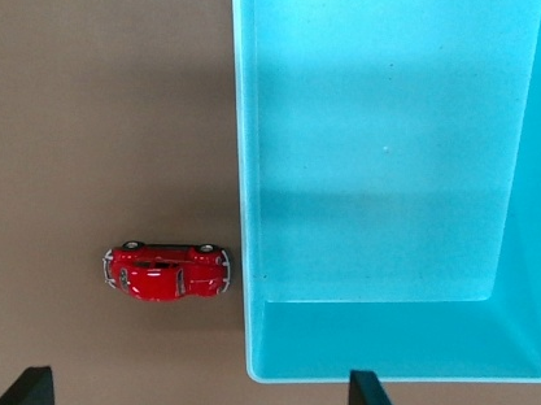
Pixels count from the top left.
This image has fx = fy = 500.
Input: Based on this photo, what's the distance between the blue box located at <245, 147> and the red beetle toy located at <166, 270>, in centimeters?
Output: 15.4 cm
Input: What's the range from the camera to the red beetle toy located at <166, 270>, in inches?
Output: 17.2 in
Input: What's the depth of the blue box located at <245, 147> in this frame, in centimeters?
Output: 33.9 cm
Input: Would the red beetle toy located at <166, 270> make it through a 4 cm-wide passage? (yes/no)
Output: no
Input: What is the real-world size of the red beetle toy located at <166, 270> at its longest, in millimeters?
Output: 116 mm
